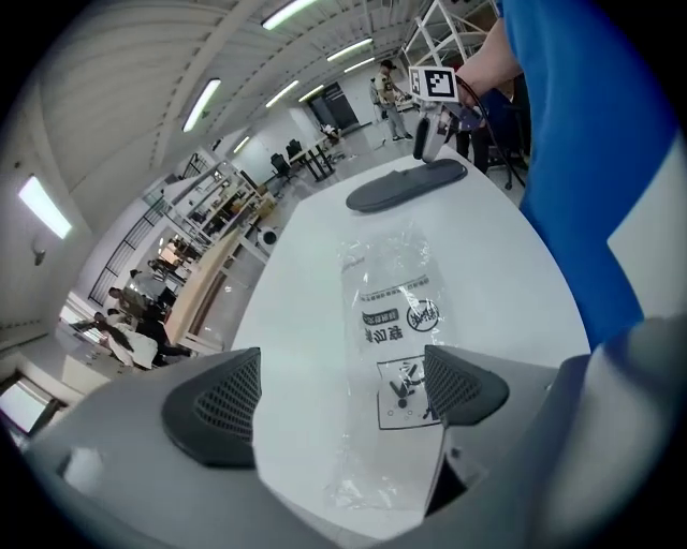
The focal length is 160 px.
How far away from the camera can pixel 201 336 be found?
2173mm

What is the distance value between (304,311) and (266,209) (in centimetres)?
436.5

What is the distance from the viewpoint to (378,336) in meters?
0.191

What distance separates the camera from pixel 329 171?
360.0 cm

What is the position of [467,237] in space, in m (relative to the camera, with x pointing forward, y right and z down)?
(0.205, 0.188, -0.050)

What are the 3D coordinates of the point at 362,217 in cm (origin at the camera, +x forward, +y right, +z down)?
(36.4, 4.7, -12.6)

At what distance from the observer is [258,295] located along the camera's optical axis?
1.290 feet

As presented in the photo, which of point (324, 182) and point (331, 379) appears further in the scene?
point (324, 182)

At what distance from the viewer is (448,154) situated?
1.162 ft

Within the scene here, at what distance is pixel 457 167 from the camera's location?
10.68 inches

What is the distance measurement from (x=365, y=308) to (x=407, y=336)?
0.071 metres

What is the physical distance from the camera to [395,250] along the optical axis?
0.260 metres

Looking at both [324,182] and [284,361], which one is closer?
[284,361]

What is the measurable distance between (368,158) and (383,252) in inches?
150.21

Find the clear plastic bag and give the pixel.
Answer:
(392, 312)

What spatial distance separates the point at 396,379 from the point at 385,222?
27.1 centimetres

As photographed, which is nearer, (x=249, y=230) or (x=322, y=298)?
(x=322, y=298)

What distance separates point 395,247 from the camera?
0.263 m
